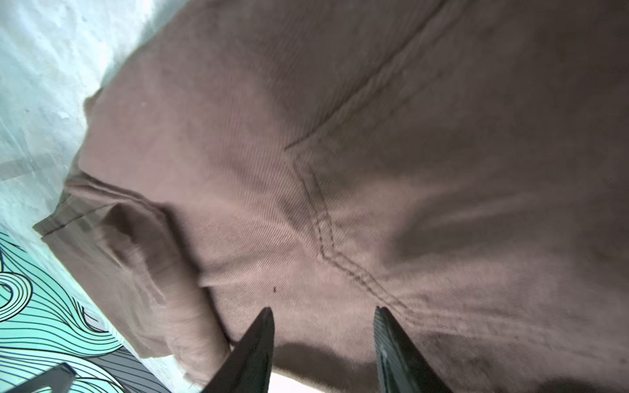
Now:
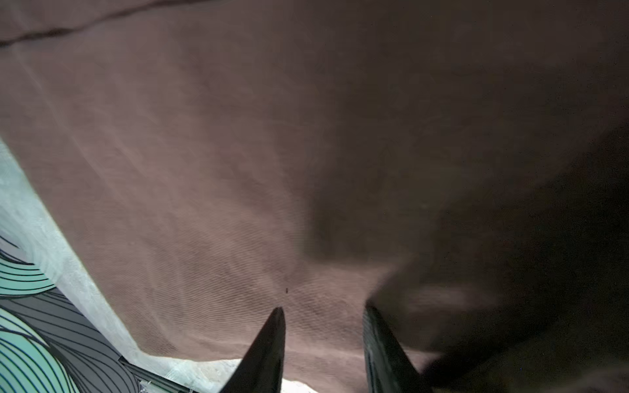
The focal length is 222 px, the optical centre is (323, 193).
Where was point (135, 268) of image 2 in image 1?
[117, 306]
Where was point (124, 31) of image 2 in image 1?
[72, 226]
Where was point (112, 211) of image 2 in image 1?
[99, 280]
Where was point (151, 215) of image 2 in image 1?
[108, 278]
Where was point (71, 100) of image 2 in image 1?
[71, 245]
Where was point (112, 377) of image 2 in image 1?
out of view
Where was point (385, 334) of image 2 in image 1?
on the gripper
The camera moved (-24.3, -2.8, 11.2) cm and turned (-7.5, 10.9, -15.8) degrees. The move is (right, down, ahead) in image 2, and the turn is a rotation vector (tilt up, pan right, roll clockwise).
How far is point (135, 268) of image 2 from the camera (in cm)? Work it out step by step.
Match in image 1: (117, 306)
Lens distortion: small, but non-square pixels can throw off triangulation
Depth: about 14.7 cm
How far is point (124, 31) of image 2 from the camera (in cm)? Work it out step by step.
Match in image 1: (72, 226)
Lens distortion: small, but non-square pixels can throw off triangulation
Depth: about 6.8 cm
